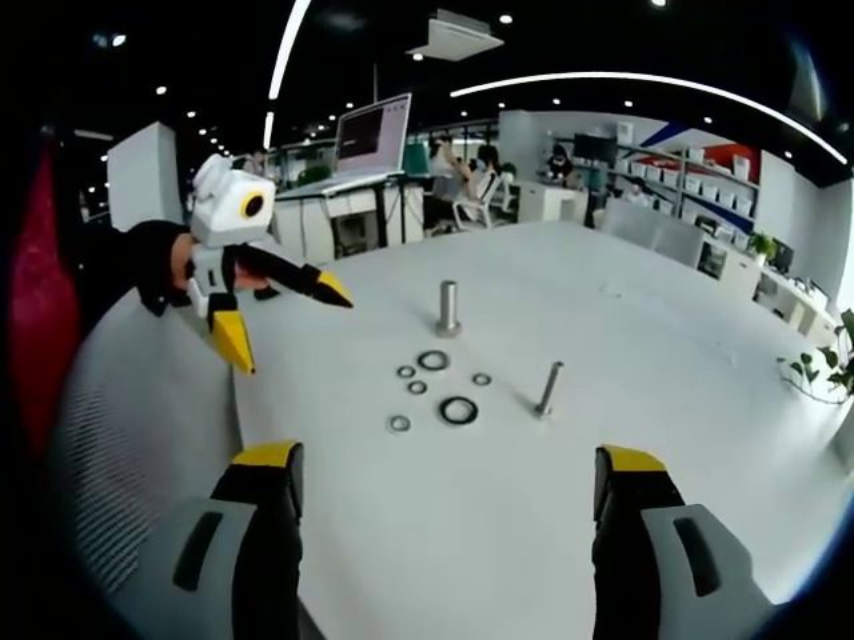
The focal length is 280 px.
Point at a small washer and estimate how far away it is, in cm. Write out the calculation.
Location: (449, 403)
Edges: (439, 411), (478, 411)
Size in pixels = 478 - 439 = 39 px
True size: about 3.4 cm
Distance from the camera = focal length * true size / size in pixels = 280 * 3.4 / 39 = 24.4 cm
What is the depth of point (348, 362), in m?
0.30
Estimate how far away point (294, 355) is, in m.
0.31
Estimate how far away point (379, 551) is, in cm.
13.7
